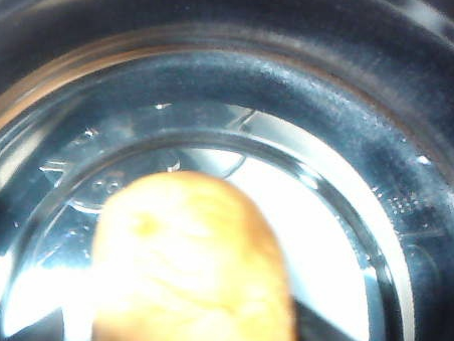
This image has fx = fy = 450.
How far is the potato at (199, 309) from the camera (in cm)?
9.9
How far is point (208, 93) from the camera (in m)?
0.145
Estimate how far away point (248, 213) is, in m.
0.109
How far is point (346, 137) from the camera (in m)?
0.140
